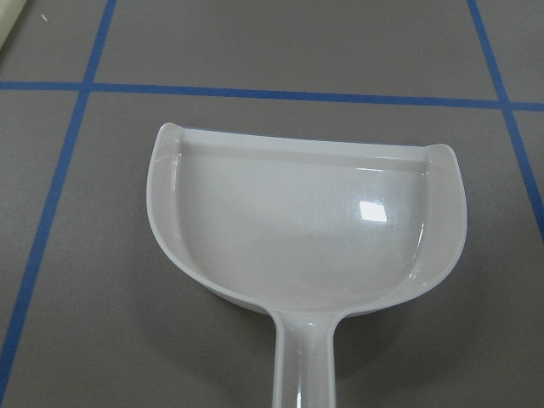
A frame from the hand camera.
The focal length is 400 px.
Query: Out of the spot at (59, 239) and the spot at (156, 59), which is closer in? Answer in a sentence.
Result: Between the spot at (59, 239) and the spot at (156, 59), the one that comes first in depth is the spot at (59, 239).
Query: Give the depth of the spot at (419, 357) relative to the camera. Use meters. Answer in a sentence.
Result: The z-distance from the camera to the spot at (419, 357) is 0.279 m.
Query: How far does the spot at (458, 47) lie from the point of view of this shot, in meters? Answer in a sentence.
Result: The spot at (458, 47) lies at roughly 0.416 m from the camera.
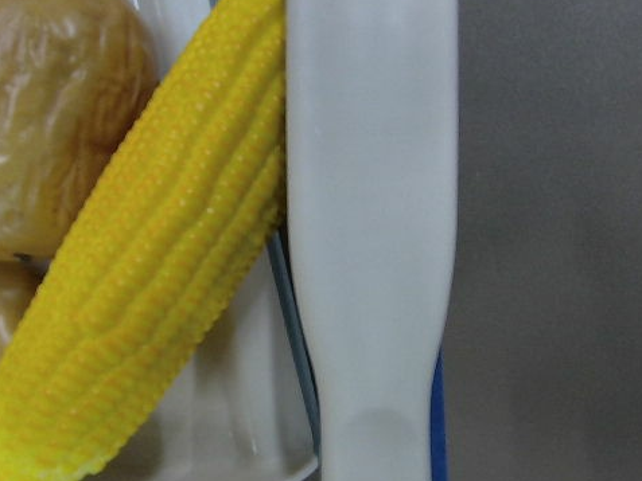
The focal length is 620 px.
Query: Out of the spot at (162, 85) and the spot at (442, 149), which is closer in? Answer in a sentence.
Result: Between the spot at (162, 85) and the spot at (442, 149), the one that comes first in depth is the spot at (442, 149).
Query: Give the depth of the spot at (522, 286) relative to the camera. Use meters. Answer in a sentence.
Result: The z-distance from the camera to the spot at (522, 286) is 0.199 m.
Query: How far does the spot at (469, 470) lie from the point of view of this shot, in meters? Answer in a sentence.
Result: The spot at (469, 470) lies at roughly 0.198 m from the camera.
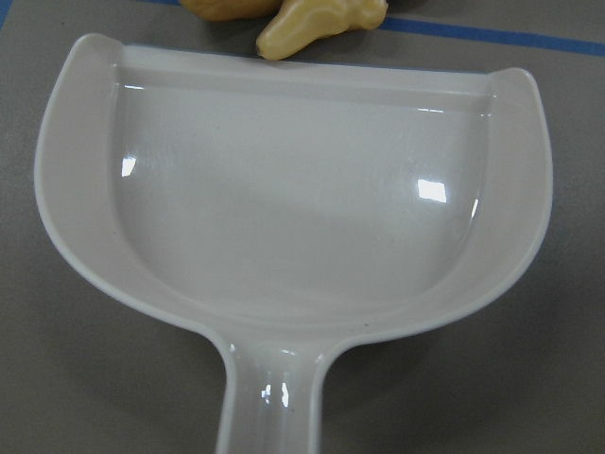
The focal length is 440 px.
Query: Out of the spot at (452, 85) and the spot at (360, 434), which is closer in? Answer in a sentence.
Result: Between the spot at (452, 85) and the spot at (360, 434), the one that comes first in depth is the spot at (360, 434).
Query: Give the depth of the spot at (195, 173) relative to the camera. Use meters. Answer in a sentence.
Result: The z-distance from the camera to the spot at (195, 173) is 0.230 m.
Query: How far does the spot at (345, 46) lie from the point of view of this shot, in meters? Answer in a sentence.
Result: The spot at (345, 46) lies at roughly 0.262 m from the camera.
